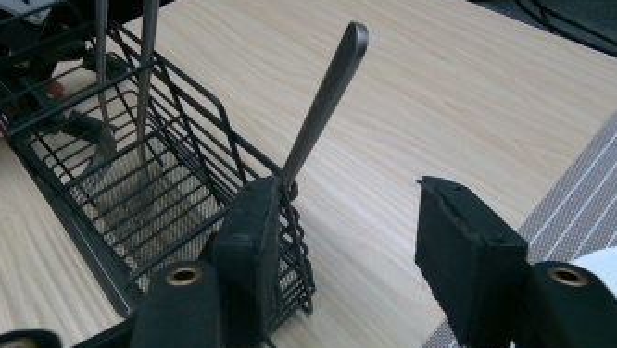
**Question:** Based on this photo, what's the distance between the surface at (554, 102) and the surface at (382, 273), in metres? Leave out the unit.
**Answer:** 0.239

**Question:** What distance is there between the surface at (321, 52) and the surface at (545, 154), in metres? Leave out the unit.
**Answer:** 0.245

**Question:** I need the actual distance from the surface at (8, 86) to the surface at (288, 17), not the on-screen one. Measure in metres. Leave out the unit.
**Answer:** 0.300

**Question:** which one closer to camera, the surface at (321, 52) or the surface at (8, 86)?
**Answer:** surface at (8, 86)

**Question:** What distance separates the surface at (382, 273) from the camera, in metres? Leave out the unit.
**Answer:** 0.275

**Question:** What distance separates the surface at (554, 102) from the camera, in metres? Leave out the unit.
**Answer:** 0.366

